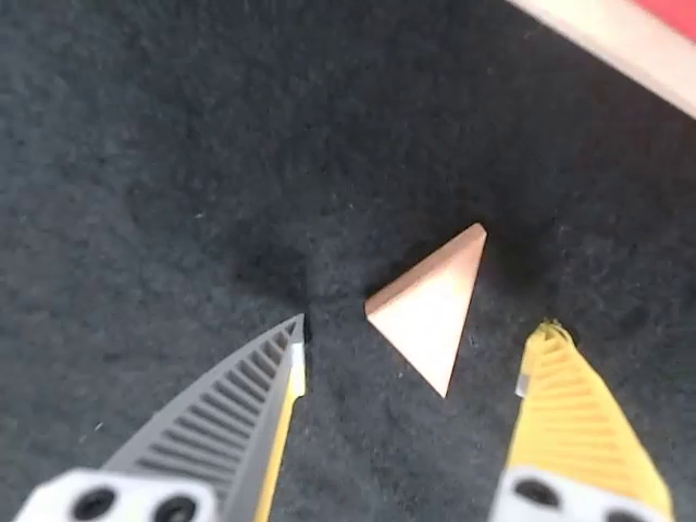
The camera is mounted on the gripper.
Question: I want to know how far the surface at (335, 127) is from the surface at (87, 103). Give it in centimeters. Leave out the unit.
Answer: 5.4

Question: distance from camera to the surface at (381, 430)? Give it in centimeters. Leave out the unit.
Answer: 14.4

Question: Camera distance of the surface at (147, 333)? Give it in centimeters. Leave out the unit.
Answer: 13.3

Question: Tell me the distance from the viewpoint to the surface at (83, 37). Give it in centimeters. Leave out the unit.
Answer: 10.3

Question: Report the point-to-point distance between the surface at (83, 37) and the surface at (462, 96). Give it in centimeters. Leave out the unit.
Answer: 8.1

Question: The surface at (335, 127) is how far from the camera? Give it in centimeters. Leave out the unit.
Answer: 11.0

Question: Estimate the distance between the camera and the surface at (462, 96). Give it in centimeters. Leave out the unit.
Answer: 10.8

